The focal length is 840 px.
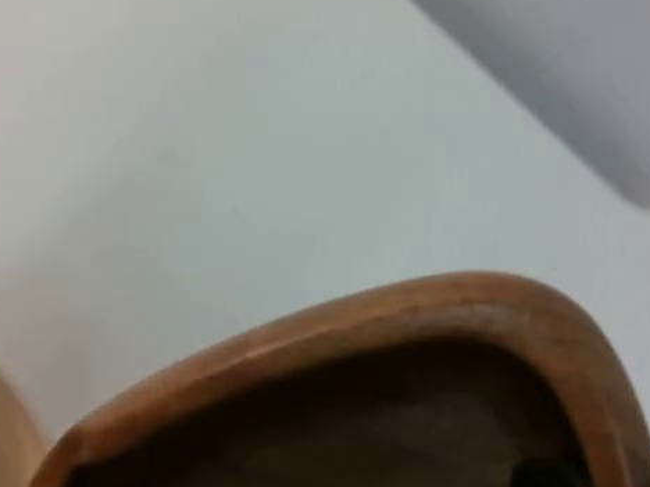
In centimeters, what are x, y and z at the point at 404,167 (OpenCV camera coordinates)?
(5.0, -4.8, 53.8)

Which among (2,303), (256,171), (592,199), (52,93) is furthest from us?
(592,199)

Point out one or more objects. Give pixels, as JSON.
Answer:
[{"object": "cup", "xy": [389, 422]}]

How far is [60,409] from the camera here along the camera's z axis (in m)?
0.388

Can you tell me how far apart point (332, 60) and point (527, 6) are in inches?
5.81

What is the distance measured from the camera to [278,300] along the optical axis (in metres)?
0.462

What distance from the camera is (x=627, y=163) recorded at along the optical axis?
0.643 m

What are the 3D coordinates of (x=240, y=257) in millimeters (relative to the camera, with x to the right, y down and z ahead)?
(-46, 8, 461)

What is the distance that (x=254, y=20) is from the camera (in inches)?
20.76

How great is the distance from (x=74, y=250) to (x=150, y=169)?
0.211 feet

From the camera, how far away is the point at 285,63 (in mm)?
526

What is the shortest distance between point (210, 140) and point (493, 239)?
194 millimetres

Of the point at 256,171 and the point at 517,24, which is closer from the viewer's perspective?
the point at 256,171

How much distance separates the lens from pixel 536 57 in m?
0.619

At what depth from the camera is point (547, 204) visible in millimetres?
583

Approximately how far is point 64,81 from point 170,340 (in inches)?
5.94

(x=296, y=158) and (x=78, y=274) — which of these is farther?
(x=296, y=158)

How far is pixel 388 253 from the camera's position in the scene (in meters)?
0.507
